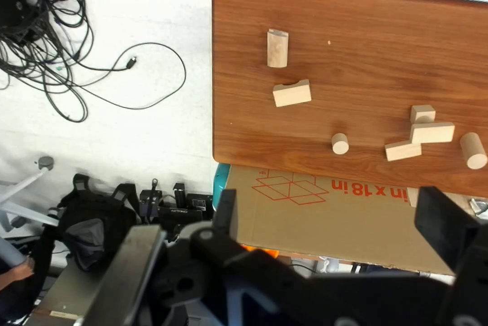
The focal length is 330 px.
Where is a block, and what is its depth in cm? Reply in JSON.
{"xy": [291, 94], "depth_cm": 55.9}
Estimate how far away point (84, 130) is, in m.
1.700
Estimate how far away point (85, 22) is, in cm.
136.8
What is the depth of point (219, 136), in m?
0.649
